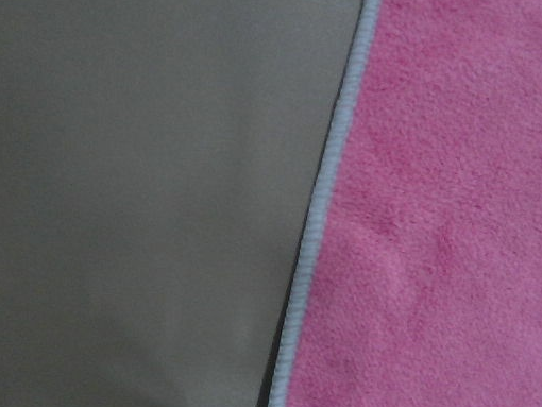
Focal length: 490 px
(1) Next, the distance between point (x=134, y=334) and point (x=151, y=246). Report lengths in millimeters.
Solution: 28 millimetres
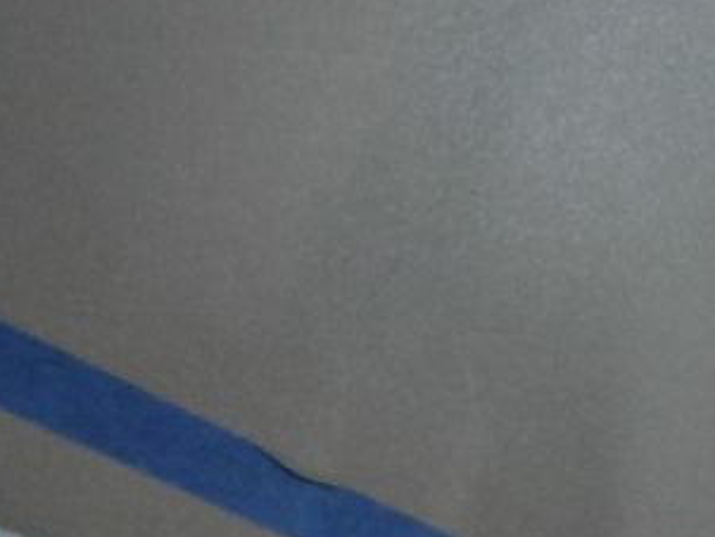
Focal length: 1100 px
(2) Next, the distance between point (x=155, y=134) and point (x=20, y=262). Report lengths in millimeters.
Solution: 26 millimetres
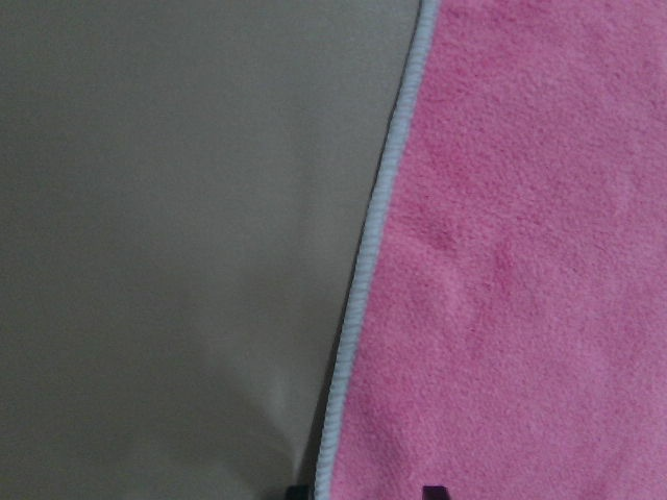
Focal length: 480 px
(3) Next, the distance between point (x=121, y=23) and point (x=321, y=230). Report lengths in millimeters.
Solution: 84 millimetres
